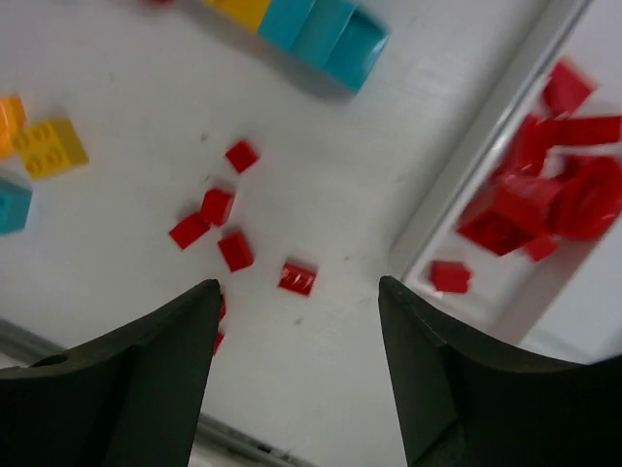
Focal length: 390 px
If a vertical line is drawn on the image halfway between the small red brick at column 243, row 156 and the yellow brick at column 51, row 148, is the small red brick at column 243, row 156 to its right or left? right
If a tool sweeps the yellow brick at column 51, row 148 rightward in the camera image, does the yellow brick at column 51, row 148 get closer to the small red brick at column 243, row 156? yes
